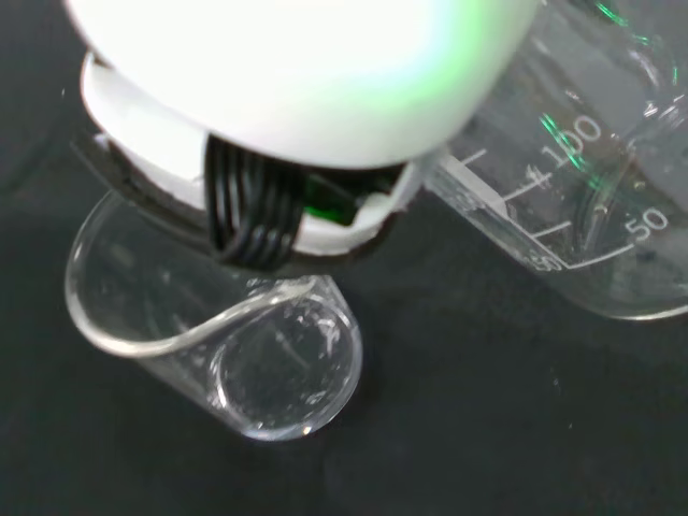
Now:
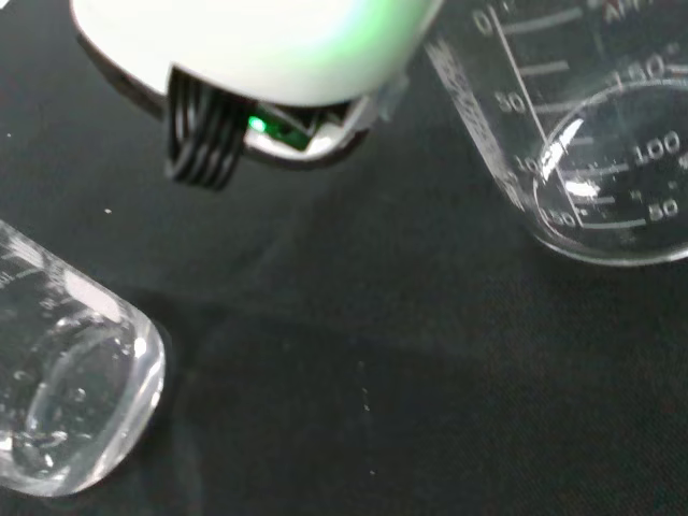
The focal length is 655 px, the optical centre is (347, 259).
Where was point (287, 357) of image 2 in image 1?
[476, 341]
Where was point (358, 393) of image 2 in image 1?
[545, 372]
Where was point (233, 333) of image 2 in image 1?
[419, 319]
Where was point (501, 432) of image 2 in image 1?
[661, 402]
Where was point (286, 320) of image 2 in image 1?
[467, 313]
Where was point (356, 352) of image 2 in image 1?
[536, 342]
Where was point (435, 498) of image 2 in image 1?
[622, 442]
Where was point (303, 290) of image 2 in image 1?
[477, 292]
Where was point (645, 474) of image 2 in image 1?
out of view
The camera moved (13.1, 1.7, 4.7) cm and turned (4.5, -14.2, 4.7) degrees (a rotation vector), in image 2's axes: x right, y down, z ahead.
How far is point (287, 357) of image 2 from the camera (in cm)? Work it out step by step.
Match in image 1: (476, 341)
Lens distortion: small
With the camera's turn undone = (476, 341) rotated by (-4.5, 14.2, -4.7) degrees = (670, 385)
Parallax in x = 670 - 287 = 383 px
Pixels from centre = 670 - 347 = 323 px
Depth = (focal length * move right - pixels from centre * move ahead) / parallax = (655 * 13.1 - 323 * 4.7) / 383 = (8580.5 - 1518.1) / 383 = 7062.4 / 383 = 18.4 cm
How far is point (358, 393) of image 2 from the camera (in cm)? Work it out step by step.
Match in image 1: (545, 372)
Lens distortion: small
With the camera's turn undone = (545, 372) rotated by (-4.5, 14.2, -4.7) degrees = (759, 417)
Parallax in x = 759 - 358 = 401 px
Pixels from centre = 759 - 347 = 412 px
Depth = (focal length * move right - pixels from centre * move ahead) / parallax = (655 * 13.1 - 412 * 4.7) / 401 = (8580.5 - 1936.4) / 401 = 6644.1 / 401 = 16.6 cm
